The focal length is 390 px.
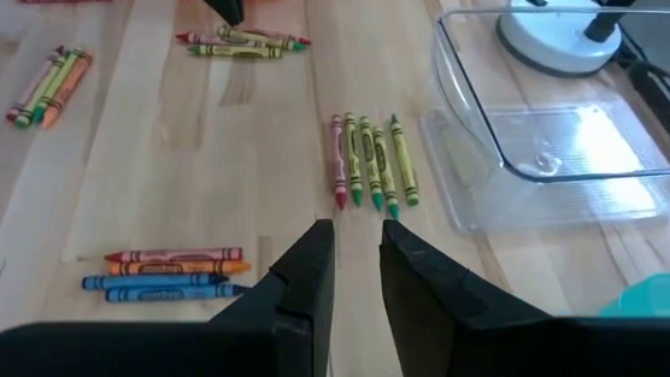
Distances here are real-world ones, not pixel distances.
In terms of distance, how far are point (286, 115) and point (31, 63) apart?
241mm

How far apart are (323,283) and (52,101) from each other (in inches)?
13.97

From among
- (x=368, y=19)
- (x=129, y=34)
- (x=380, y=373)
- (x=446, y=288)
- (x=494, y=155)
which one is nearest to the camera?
(x=446, y=288)

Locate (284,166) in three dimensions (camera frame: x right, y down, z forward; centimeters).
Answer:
(-4.1, -1.8, 32.1)

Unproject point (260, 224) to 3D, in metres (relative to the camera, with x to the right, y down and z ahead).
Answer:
(-0.055, 0.027, 0.292)

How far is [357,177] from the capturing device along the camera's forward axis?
0.315 m

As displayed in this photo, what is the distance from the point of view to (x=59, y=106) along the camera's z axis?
12.69 inches

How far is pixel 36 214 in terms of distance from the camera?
0.903 ft

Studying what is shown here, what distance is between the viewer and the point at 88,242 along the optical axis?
0.883 feet

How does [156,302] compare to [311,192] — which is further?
[311,192]

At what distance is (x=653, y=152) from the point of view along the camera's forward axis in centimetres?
37.6

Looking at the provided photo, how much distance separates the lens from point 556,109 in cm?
39.4

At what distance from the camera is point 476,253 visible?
29.9 centimetres

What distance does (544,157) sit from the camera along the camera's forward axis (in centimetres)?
35.8

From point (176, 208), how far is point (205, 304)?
0.251ft

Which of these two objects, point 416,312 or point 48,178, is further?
point 48,178

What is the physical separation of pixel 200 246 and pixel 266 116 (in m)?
0.130

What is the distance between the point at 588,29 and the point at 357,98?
26.7cm

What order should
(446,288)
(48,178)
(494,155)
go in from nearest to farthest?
(446,288) < (494,155) < (48,178)

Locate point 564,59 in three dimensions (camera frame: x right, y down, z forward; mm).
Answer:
(239, -134, 406)

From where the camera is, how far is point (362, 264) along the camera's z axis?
284mm

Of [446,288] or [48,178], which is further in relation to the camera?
[48,178]

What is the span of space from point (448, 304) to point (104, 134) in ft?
1.094
